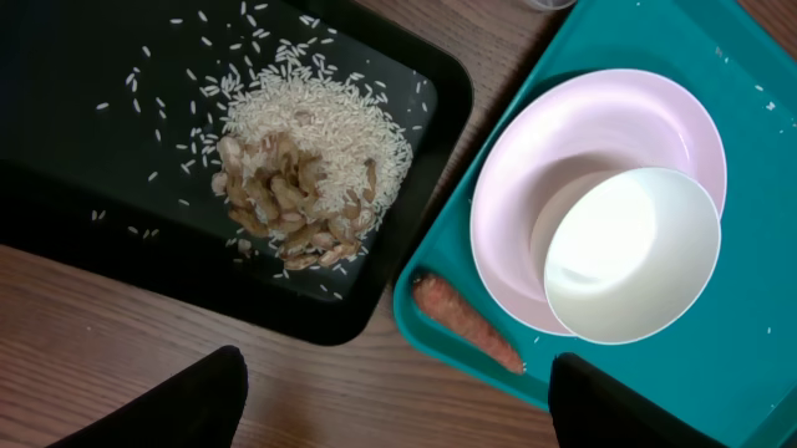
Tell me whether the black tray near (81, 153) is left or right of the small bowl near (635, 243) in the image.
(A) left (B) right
A
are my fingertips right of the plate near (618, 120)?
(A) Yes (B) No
B
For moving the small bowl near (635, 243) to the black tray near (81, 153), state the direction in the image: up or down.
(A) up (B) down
A
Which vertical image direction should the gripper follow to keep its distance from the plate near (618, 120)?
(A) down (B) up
A
